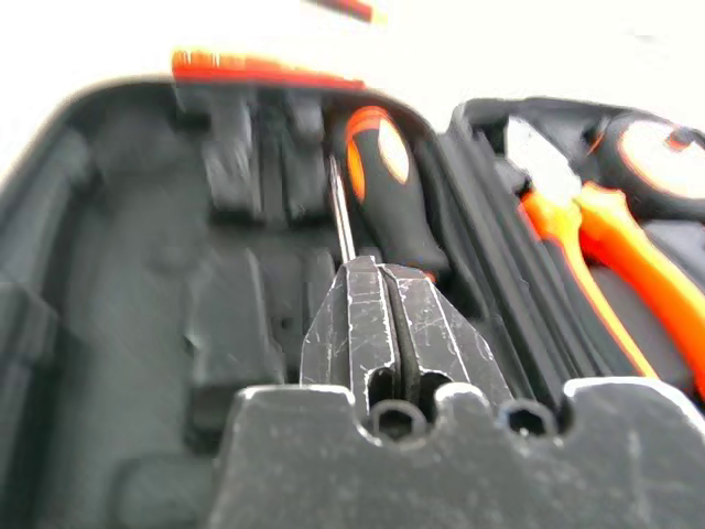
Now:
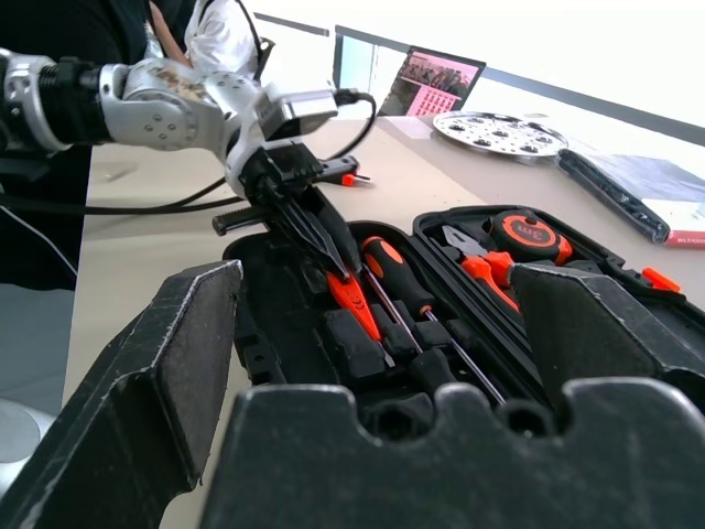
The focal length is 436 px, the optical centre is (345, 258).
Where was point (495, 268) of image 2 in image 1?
[589, 221]
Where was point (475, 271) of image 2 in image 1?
[546, 222]
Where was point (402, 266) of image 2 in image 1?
[405, 185]
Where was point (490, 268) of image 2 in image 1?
[580, 219]
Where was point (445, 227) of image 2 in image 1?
[514, 120]
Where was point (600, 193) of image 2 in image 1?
out of view
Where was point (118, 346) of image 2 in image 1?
on the gripper
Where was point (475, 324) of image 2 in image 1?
[512, 343]
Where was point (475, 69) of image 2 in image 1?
out of view
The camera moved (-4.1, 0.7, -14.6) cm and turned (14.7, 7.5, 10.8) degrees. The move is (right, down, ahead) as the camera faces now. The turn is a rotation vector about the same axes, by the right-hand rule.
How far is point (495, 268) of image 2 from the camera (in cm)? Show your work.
Same point in image 1: (589, 221)
Lens distortion: small
Without the rotation = (589, 221) rotated by (-14.7, -7.5, -10.8) degrees = (518, 294)
Shift in y = 294 - 268 = 26 px
Pixels from centre = 294 - 258 = 36 px
Depth = (focal length · move down - pixels from centre · move ahead) / shift = (436 · 0.7 - 36 · (-14.6)) / 26 = (305.2 - (-525.6)) / 26 = 830.8 / 26 = 32.0 cm
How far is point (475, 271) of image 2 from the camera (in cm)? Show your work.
Same point in image 1: (546, 222)
Lens distortion: small
Without the rotation = (546, 222) rotated by (-14.7, -7.5, -10.8) degrees = (481, 303)
Shift in y = 303 - 271 = 32 px
Pixels from centre = 303 - 258 = 45 px
Depth = (focal length · move down - pixels from centre · move ahead) / shift = (436 · 0.7 - 45 · (-14.6)) / 32 = (305.2 - (-657)) / 32 = 962.2 / 32 = 30.1 cm
